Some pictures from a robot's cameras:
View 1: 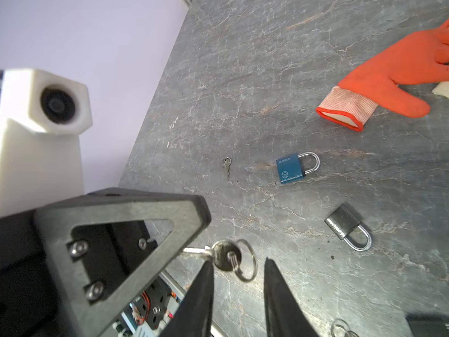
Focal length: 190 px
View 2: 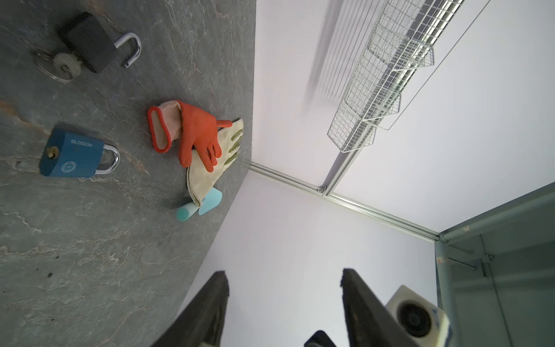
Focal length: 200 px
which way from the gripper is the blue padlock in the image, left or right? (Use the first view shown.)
right
